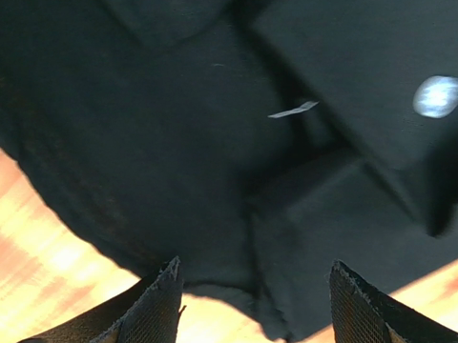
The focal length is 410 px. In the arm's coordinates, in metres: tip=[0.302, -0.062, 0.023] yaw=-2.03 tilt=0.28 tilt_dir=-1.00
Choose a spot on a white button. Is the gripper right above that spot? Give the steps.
White button: pixel (437, 95)
Going straight down, the gripper lands at: (249, 239)
Error right in the image: about 0.060 m
Error up in the image: about 0.057 m
Image right, in the arm's axes = (cos(yaw), sin(yaw)) = (cos(-2.03), sin(-2.03)) = (-0.443, -0.896)
Image up, in the arm's axes = (-sin(yaw), cos(yaw)) = (0.896, -0.443)
Move = error right * image right + error up * image up = 0.060 * (-0.443, -0.896) + 0.057 * (0.896, -0.443) = (0.024, -0.079) m
Goal = tip + move = (0.302, -0.062) + (0.024, -0.079) = (0.326, -0.141) m
Length of the move = sqrt(0.024^2 + (-0.079)^2) = 0.083 m
Lined up (within 0.02 m)? 0.083 >= 0.02, so no
